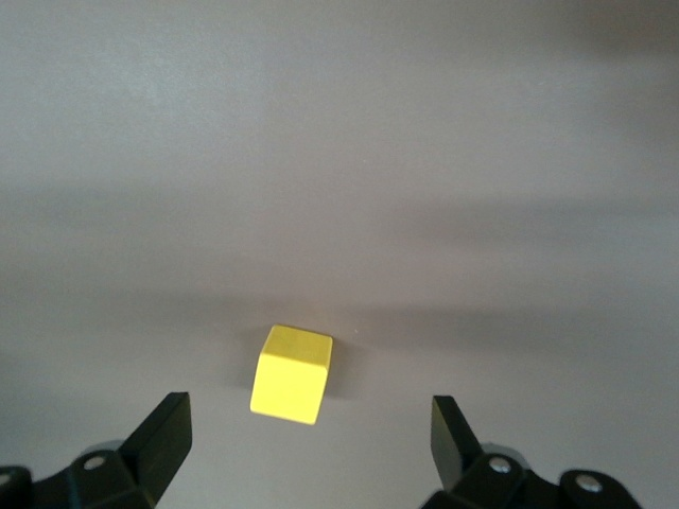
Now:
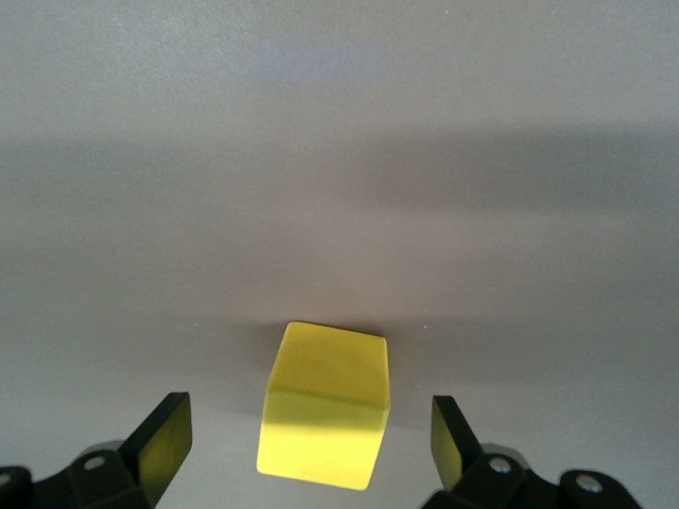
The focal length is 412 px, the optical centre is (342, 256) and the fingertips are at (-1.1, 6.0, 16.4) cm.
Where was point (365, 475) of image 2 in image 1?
[314, 412]
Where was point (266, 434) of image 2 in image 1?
[258, 384]
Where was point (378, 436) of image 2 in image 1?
[322, 385]
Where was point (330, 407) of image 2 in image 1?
[298, 366]
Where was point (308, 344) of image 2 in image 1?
[285, 336]
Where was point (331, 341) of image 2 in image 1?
[300, 336]
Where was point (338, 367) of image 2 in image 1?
[302, 348]
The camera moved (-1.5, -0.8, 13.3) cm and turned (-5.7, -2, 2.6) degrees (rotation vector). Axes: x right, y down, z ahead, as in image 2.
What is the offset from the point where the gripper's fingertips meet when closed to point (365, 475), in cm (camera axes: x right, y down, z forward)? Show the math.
In image 1: (314, 412)
Lens distortion: small
Corrected for the turn = (314, 412) rotated by (5.7, 2, -2.6) degrees = (335, 367)
Shift in y = 367 - 475 = -108 px
Pixels from centre = 367 - 256 = 111 px
Depth = (focal length * move down - pixels from centre * move ahead) / shift = (412 * (-0.8) - 111 * 13.3) / (-108) = (-329.6 - 1476.3) / (-108) = -1805.9 / (-108) = 16.7 cm
Right of the camera = (x - centre x) * depth / focal length = (365 - 342) * 16.7 / 412 = 0.9 cm
Down from the camera = (y - centre y) * depth / focal length = (475 - 256) * 16.7 / 412 = 8.9 cm
From the fingertips = (right, down, depth) - fingertips = (0.9, 8.9, 16.7) - (-1.1, 6.0, 16.4) = (2.0, 2.9, 0.3) cm
If I closed now, would that point be between the fingertips? no
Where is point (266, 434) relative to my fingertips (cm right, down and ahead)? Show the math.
In image 1: (258, 384)
Lens distortion: small
Corrected for the turn = (258, 384) rotated by (5.7, 2, -2.6) degrees = (280, 343)
Shift in y = 343 - 434 = -91 px
Pixels from centre = 343 - 256 = 87 px
Depth = (focal length * move down - pixels from centre * move ahead) / shift = (412 * (-0.8) - 87 * 13.3) / (-91) = (-329.6 - 1157.1) / (-91) = -1486.7 / (-91) = 16.3 cm
Right of the camera = (x - centre x) * depth / focal length = (266 - 342) * 16.3 / 412 = -3.0 cm
Down from the camera = (y - centre y) * depth / focal length = (434 - 256) * 16.3 / 412 = 7.0 cm
From the fingertips = (right, down, depth) - fingertips = (-3.0, 7.0, 16.3) - (-1.1, 6.0, 16.4) = (-1.9, 1.0, -0.1) cm
If I closed now, would that point be between the fingertips? maybe
